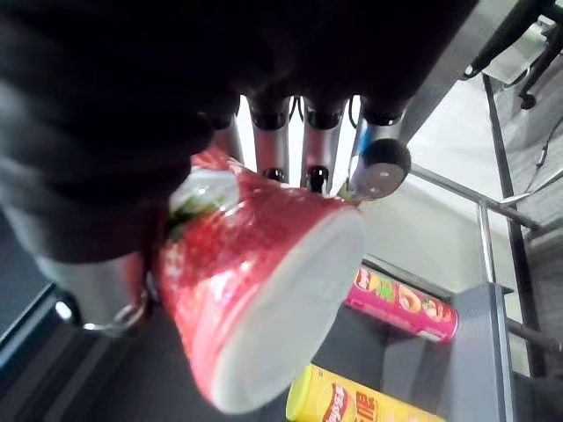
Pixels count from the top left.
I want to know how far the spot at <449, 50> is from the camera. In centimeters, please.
Around 28 cm
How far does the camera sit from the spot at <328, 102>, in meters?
Around 0.08 m
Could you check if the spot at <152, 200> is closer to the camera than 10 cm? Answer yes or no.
Yes
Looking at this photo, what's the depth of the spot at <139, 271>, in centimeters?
Around 7 cm
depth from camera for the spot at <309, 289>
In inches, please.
Around 3 in
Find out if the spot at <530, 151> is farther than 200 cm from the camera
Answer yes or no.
No
